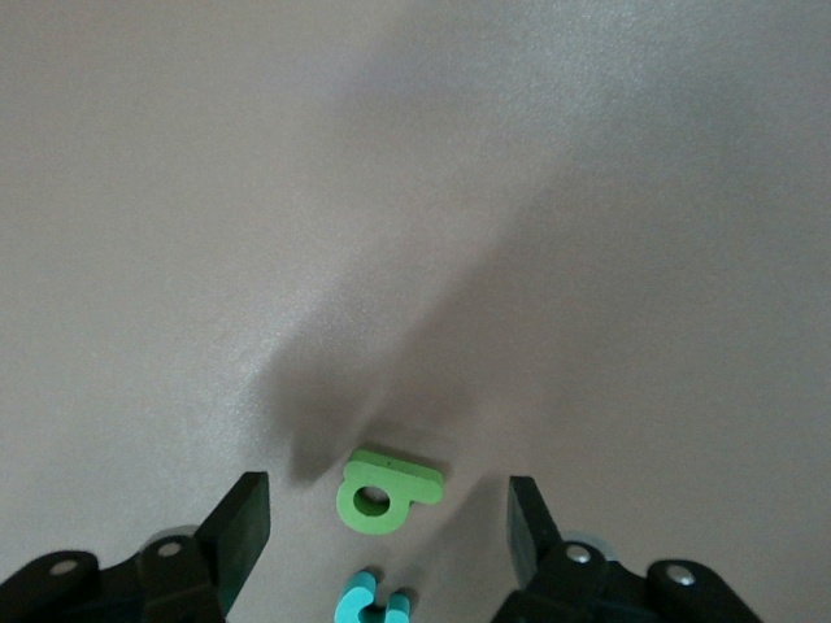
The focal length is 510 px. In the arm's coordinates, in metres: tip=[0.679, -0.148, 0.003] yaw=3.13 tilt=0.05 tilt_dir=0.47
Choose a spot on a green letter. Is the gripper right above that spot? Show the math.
Green letter: pixel (386, 489)
Where the gripper would land: (387, 507)
Gap right in the picture ~ 0.000 m
Gap up in the picture ~ 0.007 m
Picture right, in the arm's axes = (cos(yaw), sin(yaw)) = (cos(3.13), sin(3.13)) = (-1.000, 0.012)
Picture up, in the arm's axes = (-sin(yaw), cos(yaw)) = (-0.012, -1.000)
Move = gap right * picture right + gap up * picture up = 0.000 * (-1.000, 0.012) + 0.007 * (-0.012, -1.000) = (0.000, -0.007) m
Target = tip + move = (0.679, -0.148) + (0.000, -0.007) = (0.679, -0.155) m
Distance to move = sqrt(0.000**2 + (-0.007)**2) = 0.007 m
Lined up (within 0.02 m)? 0.007 < 0.02, so yes
